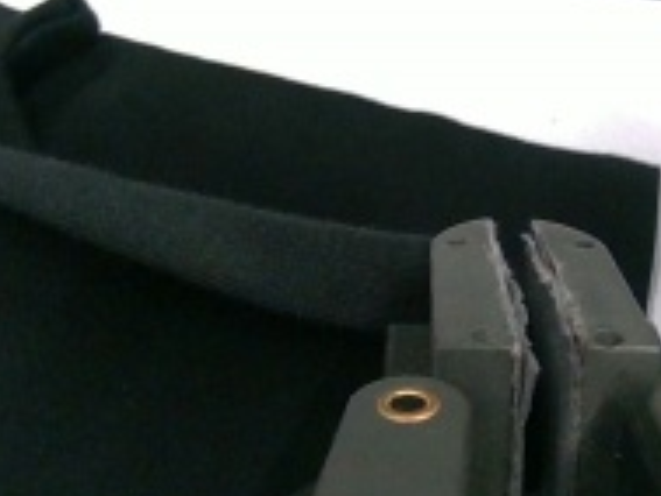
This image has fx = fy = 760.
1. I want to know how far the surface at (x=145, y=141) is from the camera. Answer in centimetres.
around 27.6 centimetres
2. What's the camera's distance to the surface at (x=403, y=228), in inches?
around 9.6 inches
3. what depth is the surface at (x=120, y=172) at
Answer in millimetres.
around 267 millimetres
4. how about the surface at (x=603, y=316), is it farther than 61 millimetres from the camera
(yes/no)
yes
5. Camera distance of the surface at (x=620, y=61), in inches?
around 11.8 inches
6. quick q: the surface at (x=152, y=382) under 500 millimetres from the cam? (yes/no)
yes
